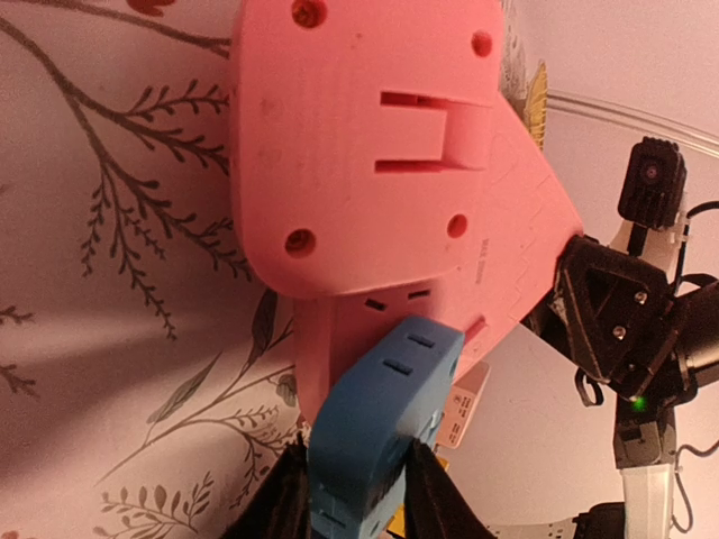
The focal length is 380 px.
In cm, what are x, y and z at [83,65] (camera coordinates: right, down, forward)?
(-4.8, -3.5, 4.9)

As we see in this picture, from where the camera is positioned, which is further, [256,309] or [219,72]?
[256,309]

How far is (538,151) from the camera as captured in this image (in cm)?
10.8

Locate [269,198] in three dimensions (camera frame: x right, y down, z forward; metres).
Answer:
(-0.014, -0.011, 0.061)

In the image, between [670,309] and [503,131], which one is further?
[670,309]

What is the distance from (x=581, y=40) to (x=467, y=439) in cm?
74.1

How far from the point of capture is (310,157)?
6.1cm

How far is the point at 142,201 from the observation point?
0.230 feet

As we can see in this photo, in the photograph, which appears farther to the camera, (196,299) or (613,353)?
(613,353)

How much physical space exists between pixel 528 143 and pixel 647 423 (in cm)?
24.8

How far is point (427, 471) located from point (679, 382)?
0.834 feet

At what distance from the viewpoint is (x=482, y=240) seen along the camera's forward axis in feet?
0.361

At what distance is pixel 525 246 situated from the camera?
0.401 ft

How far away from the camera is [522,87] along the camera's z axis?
422mm

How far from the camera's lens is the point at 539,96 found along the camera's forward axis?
1.282 feet

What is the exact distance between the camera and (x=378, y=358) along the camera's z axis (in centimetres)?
9.7

